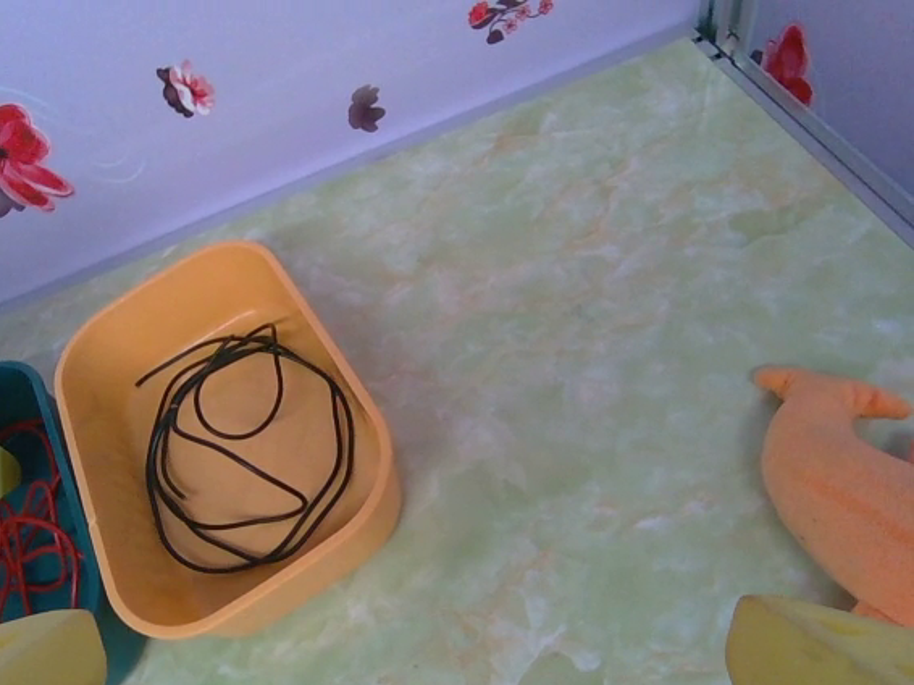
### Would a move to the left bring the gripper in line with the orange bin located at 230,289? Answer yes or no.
yes

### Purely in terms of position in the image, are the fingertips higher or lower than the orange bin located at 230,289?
lower

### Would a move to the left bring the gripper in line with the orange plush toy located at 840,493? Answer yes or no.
no

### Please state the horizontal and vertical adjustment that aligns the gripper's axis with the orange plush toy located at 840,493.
right: 18.0 centimeters and down: 7.6 centimeters

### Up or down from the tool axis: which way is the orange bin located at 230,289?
down

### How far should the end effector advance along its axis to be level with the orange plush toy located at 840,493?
14.8 centimeters

